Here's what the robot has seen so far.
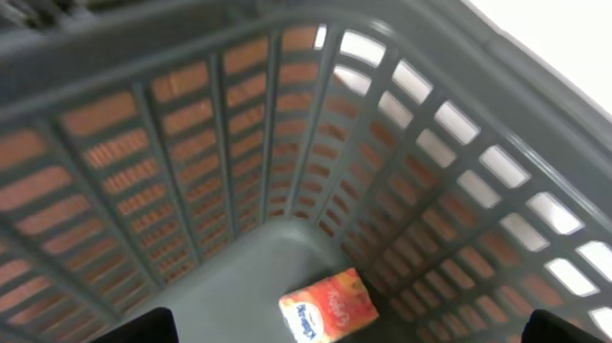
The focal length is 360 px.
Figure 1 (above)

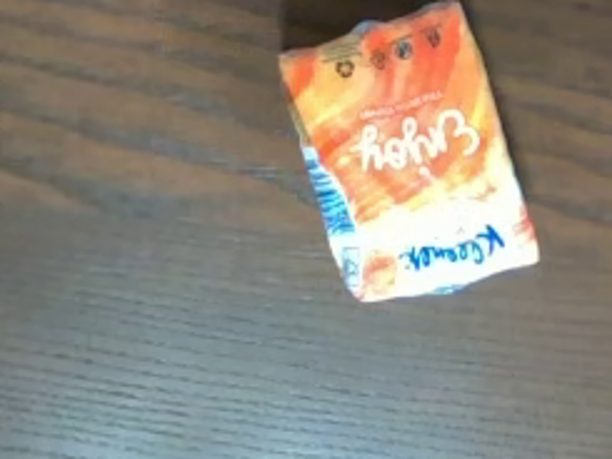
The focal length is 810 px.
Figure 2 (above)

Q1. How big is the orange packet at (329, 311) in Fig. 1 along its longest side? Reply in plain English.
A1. At full length, the orange packet at (329, 311) in Fig. 1 measures close to 0.076 metres.

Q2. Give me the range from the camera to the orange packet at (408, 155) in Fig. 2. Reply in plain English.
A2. The camera's distance to the orange packet at (408, 155) in Fig. 2 comes out to 0.209 metres.

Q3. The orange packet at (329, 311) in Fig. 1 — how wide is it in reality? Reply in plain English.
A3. The breadth of the orange packet at (329, 311) in Fig. 1 is about 0.052 metres.

